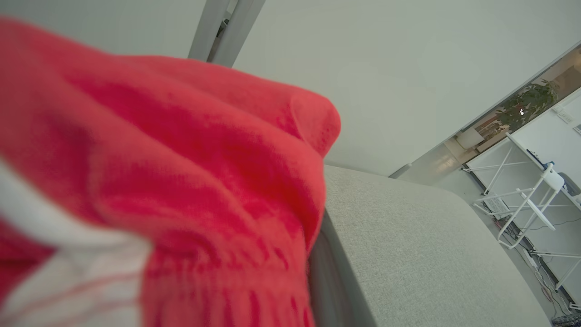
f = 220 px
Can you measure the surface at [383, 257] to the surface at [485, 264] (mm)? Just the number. 363
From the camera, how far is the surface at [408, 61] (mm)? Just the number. 556
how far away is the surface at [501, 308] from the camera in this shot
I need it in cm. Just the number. 38.4
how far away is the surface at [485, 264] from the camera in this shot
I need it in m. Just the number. 0.466
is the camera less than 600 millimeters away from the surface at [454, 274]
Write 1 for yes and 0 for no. 1
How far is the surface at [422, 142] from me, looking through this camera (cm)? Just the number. 91.9
